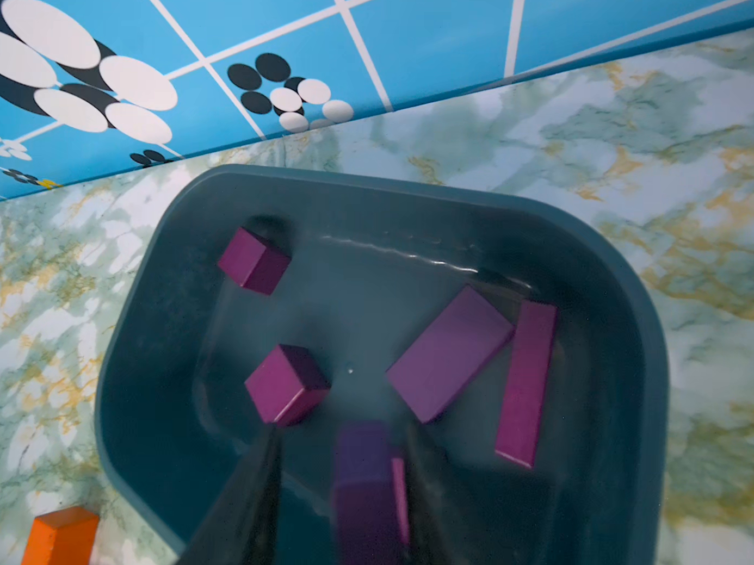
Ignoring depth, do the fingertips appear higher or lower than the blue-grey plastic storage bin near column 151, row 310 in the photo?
Lower
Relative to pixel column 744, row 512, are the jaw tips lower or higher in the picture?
Higher
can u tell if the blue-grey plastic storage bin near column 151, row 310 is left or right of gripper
Left
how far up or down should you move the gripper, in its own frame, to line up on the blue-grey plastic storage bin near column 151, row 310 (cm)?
5.0 cm down
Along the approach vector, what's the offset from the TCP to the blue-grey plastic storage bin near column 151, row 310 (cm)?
11.6 cm
